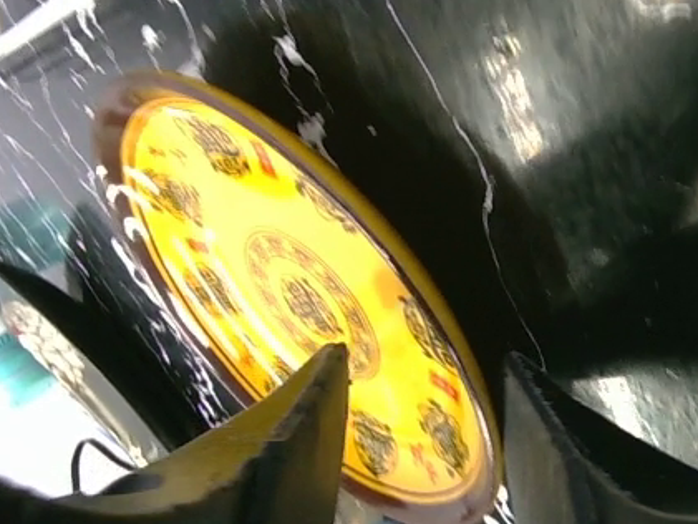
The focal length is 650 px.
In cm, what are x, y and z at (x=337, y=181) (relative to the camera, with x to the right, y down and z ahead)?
(-0.2, -1.7, 14.1)

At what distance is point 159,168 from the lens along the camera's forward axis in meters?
0.21

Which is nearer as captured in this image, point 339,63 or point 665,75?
point 665,75

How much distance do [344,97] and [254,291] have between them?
0.318ft

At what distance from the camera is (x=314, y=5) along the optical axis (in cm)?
12.5

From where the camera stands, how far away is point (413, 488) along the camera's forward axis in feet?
0.68

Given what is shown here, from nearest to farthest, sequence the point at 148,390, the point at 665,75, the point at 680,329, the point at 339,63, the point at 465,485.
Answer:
the point at 665,75 → the point at 680,329 → the point at 339,63 → the point at 465,485 → the point at 148,390

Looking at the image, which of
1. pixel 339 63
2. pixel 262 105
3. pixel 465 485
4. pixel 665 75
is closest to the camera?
pixel 665 75

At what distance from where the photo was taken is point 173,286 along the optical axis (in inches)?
10.20

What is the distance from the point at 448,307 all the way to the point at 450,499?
0.07 meters

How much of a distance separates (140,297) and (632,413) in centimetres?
26.6

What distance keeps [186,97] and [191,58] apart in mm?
12

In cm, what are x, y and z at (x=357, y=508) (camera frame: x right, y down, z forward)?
(0.4, 11.3, 29.7)

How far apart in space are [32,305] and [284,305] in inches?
13.17

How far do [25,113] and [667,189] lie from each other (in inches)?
10.74

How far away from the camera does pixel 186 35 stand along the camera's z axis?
0.16 meters

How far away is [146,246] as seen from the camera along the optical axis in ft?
0.83

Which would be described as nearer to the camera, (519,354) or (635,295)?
(635,295)

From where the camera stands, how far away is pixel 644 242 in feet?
0.33

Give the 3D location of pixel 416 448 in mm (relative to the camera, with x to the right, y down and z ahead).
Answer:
(21, 57, 195)

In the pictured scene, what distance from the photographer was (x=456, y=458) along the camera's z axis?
0.592 ft

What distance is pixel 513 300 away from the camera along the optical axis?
0.13 meters
